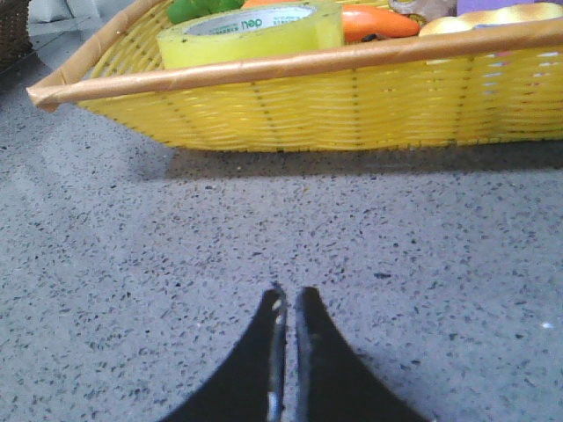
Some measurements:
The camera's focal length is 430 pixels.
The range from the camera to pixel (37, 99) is 0.218 meters.
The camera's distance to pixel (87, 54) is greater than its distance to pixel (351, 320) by 0.098 meters.
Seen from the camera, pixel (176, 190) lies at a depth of 0.244 meters.
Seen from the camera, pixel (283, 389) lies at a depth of 0.088 meters.
